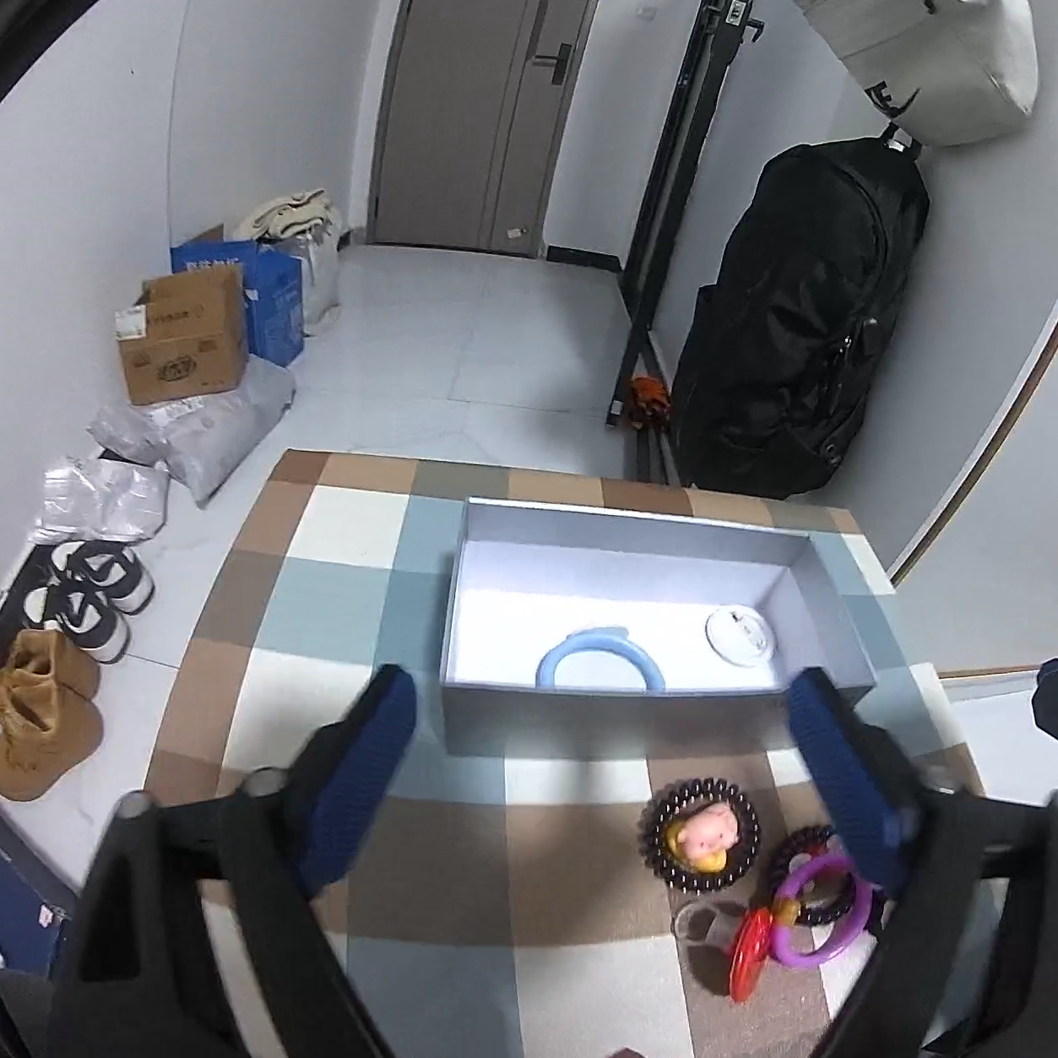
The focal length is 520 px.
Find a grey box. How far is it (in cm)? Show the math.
Position in the image: (541, 575)
Edges: (655, 756), (664, 516)
Size in pixels = sqrt((664 - 655)^2 + (756 - 516)^2) = 240 px
Actual size ≈ 11.2 cm
Depth = focal length * actual size / size in pixels = 520 * 11.2 / 240 = 24.3 cm
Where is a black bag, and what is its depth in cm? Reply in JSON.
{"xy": [790, 335], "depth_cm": 45.2}
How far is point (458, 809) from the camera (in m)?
0.185
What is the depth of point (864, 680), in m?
0.199
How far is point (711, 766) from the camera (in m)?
0.223
